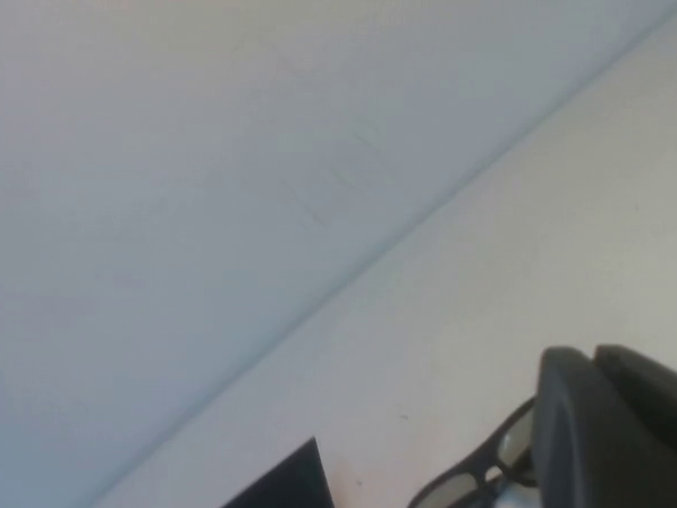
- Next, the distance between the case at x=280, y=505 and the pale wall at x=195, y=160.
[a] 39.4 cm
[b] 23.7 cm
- a
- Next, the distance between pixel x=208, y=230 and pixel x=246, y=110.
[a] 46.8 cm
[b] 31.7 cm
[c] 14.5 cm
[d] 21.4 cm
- c
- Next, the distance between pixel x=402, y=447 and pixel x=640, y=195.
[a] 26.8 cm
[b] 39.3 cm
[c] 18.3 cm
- a
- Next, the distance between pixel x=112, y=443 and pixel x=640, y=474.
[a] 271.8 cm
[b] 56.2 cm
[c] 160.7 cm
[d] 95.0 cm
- d
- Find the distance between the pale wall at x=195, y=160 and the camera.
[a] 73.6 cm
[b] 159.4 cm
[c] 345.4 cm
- a
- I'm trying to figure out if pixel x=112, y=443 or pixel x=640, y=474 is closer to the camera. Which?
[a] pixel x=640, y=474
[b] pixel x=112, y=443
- a
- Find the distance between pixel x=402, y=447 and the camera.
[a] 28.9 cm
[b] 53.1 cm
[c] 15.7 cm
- b
